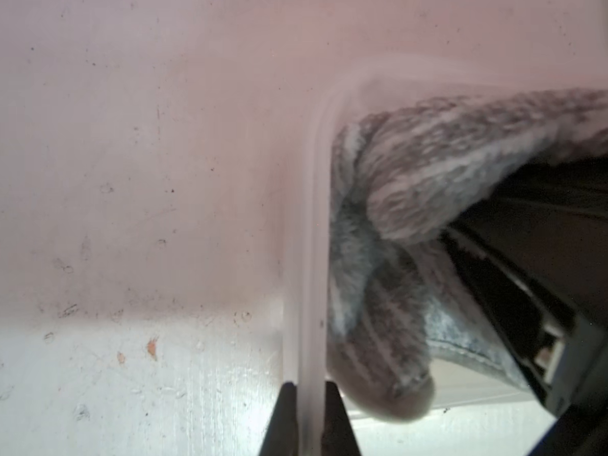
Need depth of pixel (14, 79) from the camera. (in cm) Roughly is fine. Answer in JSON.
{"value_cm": 13}

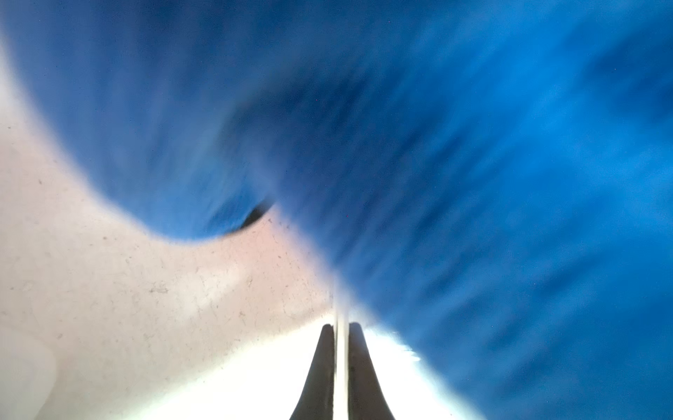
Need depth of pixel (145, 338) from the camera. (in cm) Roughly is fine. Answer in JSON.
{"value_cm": 11}

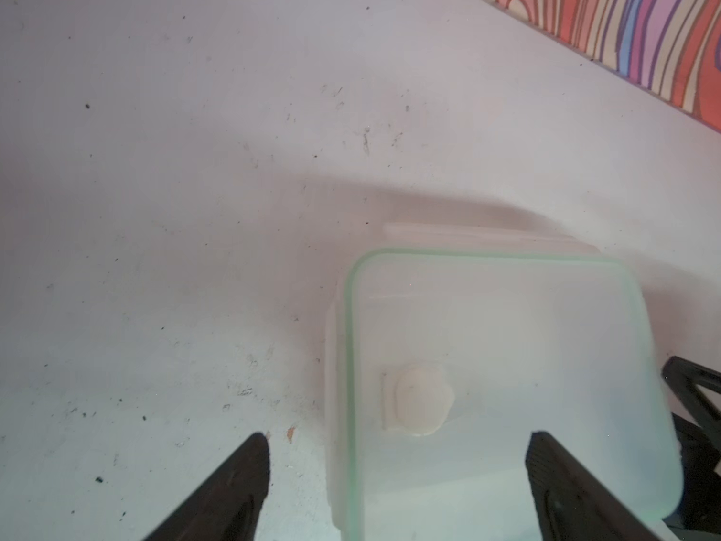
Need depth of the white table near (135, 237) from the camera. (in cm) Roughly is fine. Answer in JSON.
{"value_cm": 20}

